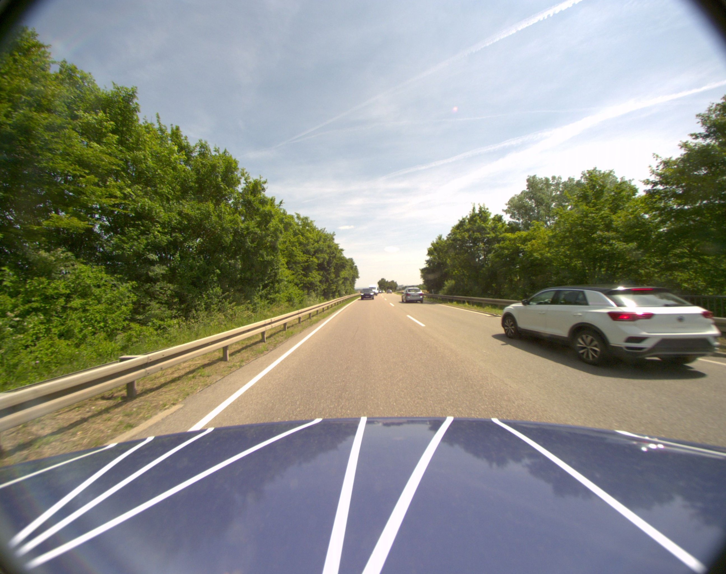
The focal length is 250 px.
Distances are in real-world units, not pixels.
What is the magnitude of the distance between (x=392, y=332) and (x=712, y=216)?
11226 millimetres

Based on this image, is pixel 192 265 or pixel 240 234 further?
pixel 240 234

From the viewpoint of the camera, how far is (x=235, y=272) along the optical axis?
39.5 feet

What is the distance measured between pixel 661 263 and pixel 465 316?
28.9 ft

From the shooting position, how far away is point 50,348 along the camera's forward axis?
16.6ft

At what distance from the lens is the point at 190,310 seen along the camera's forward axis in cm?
977

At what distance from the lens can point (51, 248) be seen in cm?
554

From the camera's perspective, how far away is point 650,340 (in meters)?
3.78

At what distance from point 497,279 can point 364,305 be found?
40.4ft

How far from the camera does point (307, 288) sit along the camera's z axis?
24876mm

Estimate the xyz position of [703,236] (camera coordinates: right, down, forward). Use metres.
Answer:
(11.54, -1.82, 8.68)

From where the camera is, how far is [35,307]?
204 inches

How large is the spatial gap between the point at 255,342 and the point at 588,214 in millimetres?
16966

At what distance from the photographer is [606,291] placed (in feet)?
44.8

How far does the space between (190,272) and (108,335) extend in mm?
3148

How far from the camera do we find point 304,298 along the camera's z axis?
2082cm

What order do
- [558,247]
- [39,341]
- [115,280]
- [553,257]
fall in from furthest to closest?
[553,257], [558,247], [115,280], [39,341]

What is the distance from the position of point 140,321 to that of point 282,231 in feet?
22.8

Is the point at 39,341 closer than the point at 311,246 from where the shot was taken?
Yes

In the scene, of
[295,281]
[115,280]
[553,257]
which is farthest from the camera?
[295,281]

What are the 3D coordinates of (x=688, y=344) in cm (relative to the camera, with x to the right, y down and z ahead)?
(426, 71, 334)

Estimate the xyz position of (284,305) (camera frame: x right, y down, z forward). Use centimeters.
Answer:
(-546, 105, 1739)

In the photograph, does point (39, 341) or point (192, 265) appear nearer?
point (39, 341)
